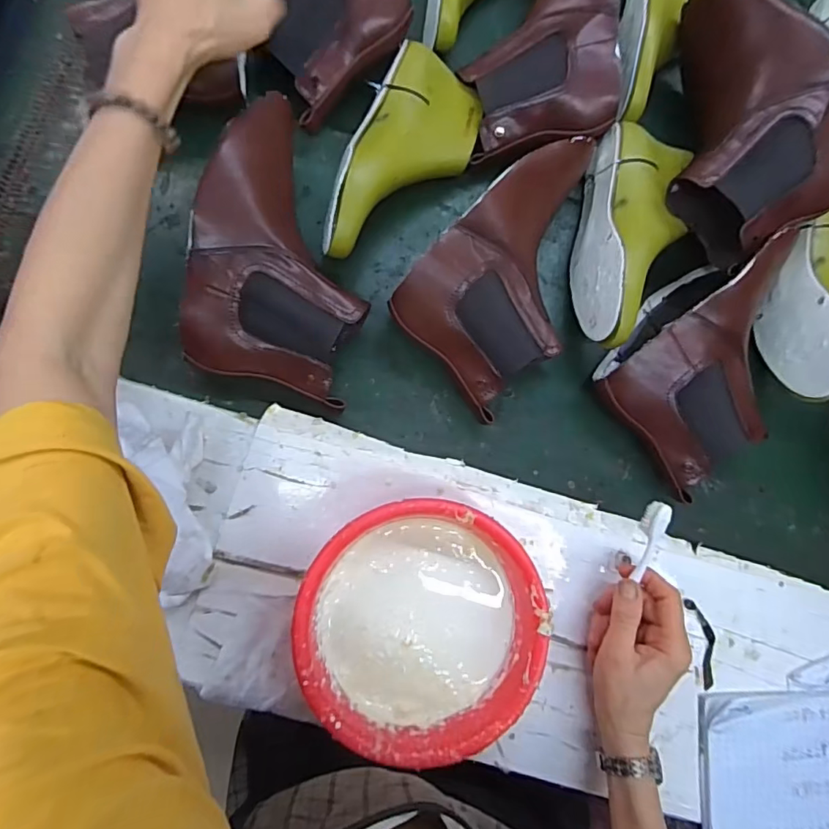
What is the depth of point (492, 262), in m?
0.431
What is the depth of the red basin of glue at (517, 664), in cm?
41.6
